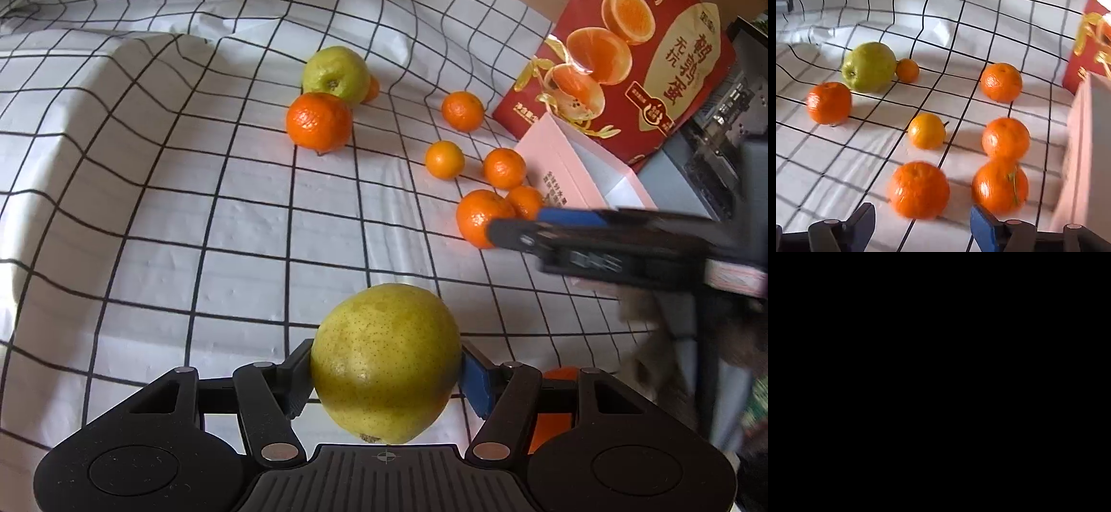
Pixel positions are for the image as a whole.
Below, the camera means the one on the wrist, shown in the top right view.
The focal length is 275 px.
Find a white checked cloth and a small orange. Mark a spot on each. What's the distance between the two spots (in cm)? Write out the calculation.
White checked cloth: pixel (788, 153), depth ≈ 25.7 cm
Small orange: pixel (907, 70), depth ≈ 32.1 cm
Difference in the image plane ≈ 15.2 cm
Depth difference = 32.1 - 25.7 = 6.4 cm
Distance = √(difference in the image plane² + depth difference²) = √(15.2² + 6.4²) = 16.5 cm
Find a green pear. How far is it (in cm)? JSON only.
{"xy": [869, 66], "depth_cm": 28.2}
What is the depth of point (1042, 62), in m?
0.32
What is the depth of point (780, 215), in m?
0.21
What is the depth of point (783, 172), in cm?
24.1
